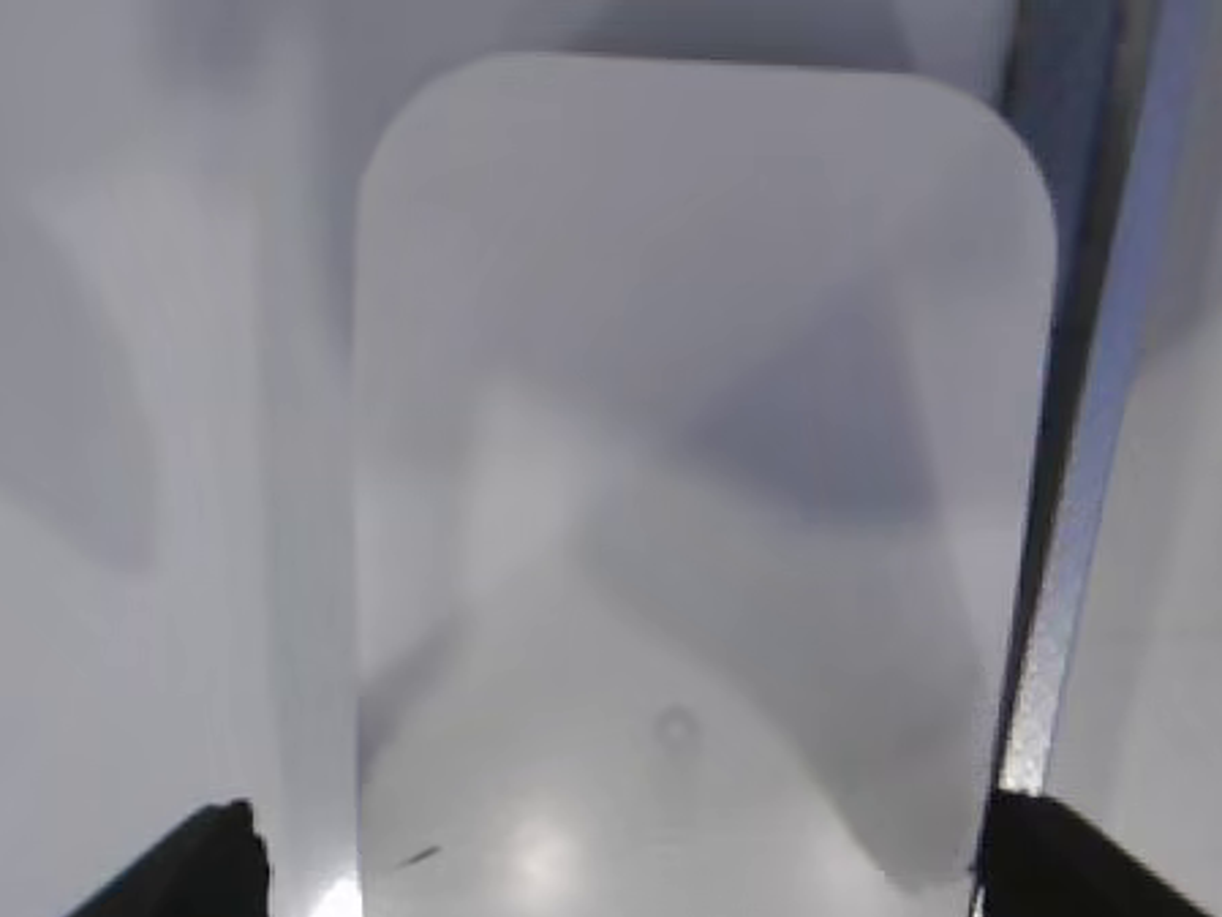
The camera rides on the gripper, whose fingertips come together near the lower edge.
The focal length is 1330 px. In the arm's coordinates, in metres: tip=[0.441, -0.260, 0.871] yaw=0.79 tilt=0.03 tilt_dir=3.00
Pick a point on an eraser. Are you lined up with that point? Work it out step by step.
Eraser: at (692, 657)
Spot straight below the gripper: (616, 832)
Offset right in the picture ≈ 0.007 m
Offset up in the picture ≈ 0.018 m
Picture right, in the arm's axes = (cos(yaw), sin(yaw)) = (cos(0.79), sin(0.79)) = (0.704, 0.710)
Picture up, in the arm's axes = (-sin(yaw), cos(yaw)) = (-0.710, 0.704)
Move = offset right × picture right + offset up × picture up = 0.007 × (0.704, 0.710) + 0.018 × (-0.710, 0.704) = (-0.008, 0.018) m
Target = tip + move = (0.441, -0.260) + (-0.008, 0.018) = (0.433, -0.242) m
Length of the move = √((-0.008)² + 0.018²) = 0.01970 m
Lined up (within 0.02 m)? 0.01970 < 0.02, so yes
